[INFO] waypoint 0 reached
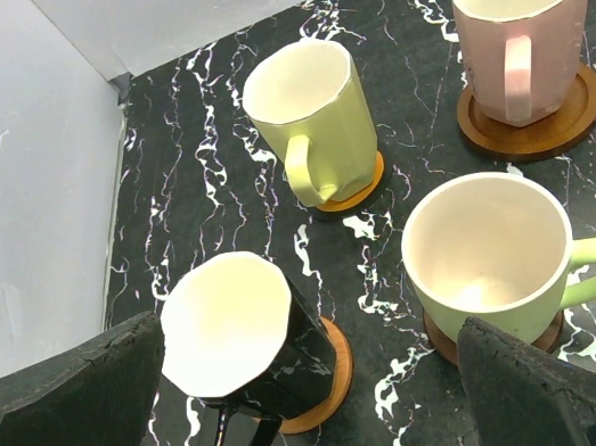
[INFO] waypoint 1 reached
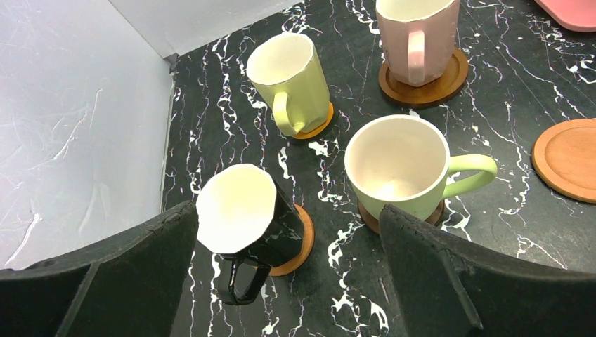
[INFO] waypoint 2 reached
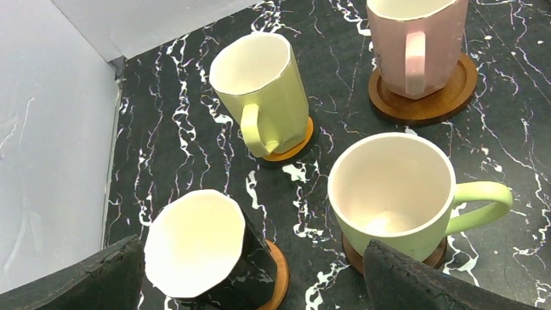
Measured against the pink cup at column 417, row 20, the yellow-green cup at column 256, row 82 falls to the left in the image.
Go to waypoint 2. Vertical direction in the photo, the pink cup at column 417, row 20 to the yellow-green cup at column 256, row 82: down.
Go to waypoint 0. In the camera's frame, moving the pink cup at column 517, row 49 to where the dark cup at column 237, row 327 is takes 0.17 m to the left, 0.17 m down and 0.03 m back.
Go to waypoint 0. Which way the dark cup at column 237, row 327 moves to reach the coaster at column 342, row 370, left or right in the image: right.
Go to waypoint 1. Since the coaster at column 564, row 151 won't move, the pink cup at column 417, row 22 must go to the right in the image to meet it.
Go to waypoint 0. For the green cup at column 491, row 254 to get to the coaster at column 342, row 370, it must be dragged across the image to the left.
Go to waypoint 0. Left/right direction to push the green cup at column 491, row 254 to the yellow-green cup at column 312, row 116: left.
